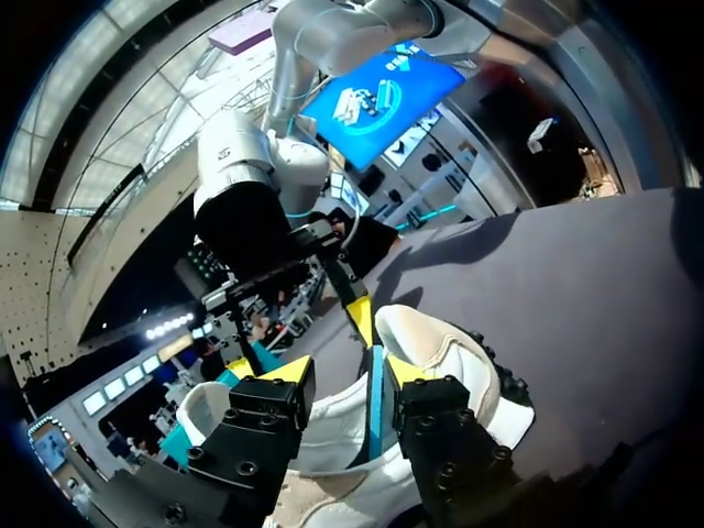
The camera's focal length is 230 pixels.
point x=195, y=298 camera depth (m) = 4.82
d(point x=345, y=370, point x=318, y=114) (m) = 1.59
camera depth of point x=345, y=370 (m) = 0.39
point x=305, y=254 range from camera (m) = 0.19
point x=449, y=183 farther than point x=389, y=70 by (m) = 2.05
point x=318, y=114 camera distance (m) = 1.35
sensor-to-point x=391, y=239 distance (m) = 1.39
